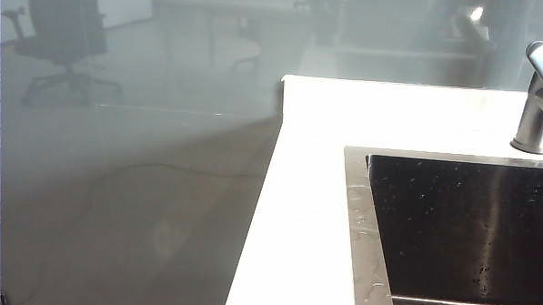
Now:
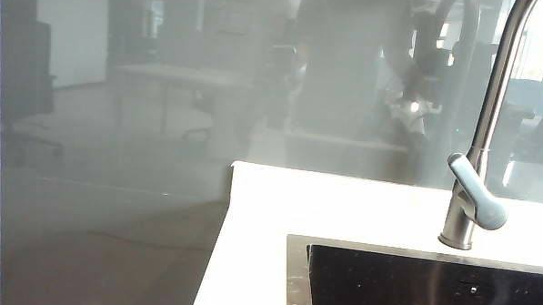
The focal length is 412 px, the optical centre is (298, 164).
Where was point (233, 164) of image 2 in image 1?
[283, 78]
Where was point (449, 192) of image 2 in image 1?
[524, 94]
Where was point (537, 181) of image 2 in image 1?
out of view
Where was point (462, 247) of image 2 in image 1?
[538, 151]
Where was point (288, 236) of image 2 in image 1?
[346, 147]
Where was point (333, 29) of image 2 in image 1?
out of view
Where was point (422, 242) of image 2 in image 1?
[492, 148]
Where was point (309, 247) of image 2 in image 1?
[368, 157]
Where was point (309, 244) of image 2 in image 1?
[368, 154]
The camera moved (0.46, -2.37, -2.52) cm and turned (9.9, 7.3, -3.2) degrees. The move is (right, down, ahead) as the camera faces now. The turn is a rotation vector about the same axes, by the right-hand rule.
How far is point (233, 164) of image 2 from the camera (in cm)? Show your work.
Same point in image 1: (283, 78)
Lens distortion: small
With the camera's turn undone = (283, 78) rotated by (-9.9, -7.3, 3.2) degrees = (234, 148)
Disparity in y = 148 - 164 = -16 px
Pixels from centre = 148 - 164 = -16 px
Depth = (focal length * move down - pixels from centre * move ahead) / disparity = (412 * (-2.37) - (-16) * (-2.52)) / (-16) = (-976.44 - 40.32) / (-16) = -1016.76 / (-16) = 63.5 cm
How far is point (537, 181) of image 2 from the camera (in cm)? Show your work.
Same point in image 1: out of view, so can't triangulate
Depth: about 66.3 cm
